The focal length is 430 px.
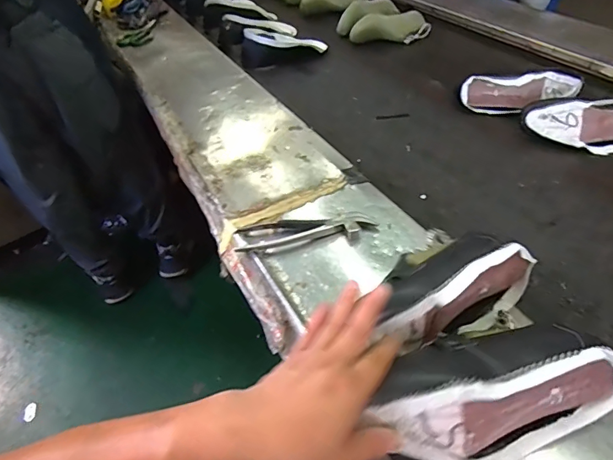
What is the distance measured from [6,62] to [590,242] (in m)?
1.139

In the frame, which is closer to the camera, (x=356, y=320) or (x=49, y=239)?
(x=356, y=320)

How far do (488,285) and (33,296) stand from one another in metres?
1.484

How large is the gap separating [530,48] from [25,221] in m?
1.745

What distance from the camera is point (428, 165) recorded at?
78.2 centimetres

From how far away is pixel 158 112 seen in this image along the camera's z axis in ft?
2.995

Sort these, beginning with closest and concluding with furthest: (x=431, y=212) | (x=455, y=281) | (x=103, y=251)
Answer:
(x=455, y=281) < (x=431, y=212) < (x=103, y=251)

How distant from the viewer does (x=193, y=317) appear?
1.340 meters

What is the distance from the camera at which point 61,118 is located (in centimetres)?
103.7

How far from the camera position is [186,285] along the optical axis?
1.435 metres

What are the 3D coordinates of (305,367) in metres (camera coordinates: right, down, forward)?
(0.000, 0.107, 0.339)

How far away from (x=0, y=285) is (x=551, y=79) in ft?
5.830

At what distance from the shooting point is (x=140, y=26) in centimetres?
132.8

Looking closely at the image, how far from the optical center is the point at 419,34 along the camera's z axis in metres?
1.246

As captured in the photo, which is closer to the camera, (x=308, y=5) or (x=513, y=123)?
(x=513, y=123)

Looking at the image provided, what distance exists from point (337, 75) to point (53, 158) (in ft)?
2.458

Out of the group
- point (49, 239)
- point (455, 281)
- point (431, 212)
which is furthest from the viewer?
point (49, 239)

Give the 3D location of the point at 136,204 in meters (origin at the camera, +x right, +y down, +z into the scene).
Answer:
(-0.510, -0.078, 1.296)

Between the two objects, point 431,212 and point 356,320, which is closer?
point 356,320

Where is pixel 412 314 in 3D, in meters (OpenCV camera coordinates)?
(0.098, 0.078, 0.403)

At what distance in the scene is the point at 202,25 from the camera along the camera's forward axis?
1414 mm

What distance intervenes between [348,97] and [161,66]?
50.0cm

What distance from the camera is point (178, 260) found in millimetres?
1453
